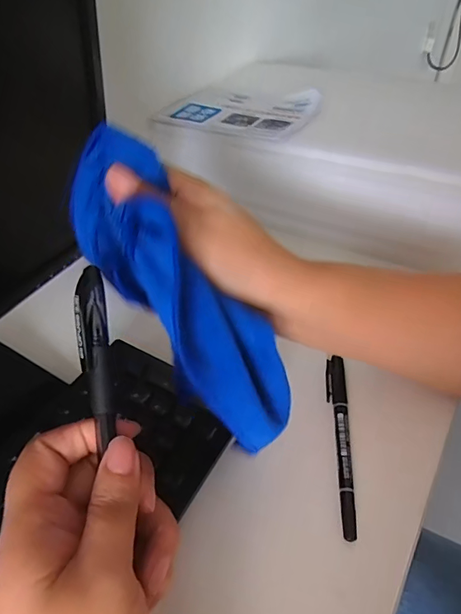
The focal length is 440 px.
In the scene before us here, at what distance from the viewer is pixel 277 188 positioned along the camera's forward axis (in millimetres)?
456

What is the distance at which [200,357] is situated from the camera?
0.208 metres

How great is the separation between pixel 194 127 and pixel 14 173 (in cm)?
19.5

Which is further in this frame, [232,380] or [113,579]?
[232,380]

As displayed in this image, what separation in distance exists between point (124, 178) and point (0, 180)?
0.755ft

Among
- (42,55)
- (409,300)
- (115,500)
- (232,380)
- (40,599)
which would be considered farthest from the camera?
(42,55)

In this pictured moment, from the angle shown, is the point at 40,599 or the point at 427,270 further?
the point at 427,270

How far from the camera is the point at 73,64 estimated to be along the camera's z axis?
12.29 inches

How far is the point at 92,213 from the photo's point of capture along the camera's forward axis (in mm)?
227

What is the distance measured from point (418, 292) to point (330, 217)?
0.615 ft

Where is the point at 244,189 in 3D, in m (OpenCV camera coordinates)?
(0.016, -0.129, 0.480)

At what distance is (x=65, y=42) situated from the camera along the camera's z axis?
30.3 cm

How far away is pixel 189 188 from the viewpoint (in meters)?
0.241

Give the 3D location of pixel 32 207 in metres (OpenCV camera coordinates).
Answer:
(-0.184, -0.093, 0.404)

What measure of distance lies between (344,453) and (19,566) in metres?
0.206

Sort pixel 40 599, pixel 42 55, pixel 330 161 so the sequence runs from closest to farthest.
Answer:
pixel 40 599 < pixel 42 55 < pixel 330 161

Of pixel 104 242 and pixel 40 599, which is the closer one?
pixel 40 599

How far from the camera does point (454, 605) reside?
0.383 metres

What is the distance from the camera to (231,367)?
215mm

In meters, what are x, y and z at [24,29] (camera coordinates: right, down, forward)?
(-0.145, -0.195, 0.307)

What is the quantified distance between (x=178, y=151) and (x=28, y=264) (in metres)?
0.207

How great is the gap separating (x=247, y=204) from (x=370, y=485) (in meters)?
0.316

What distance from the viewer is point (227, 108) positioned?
0.513 metres
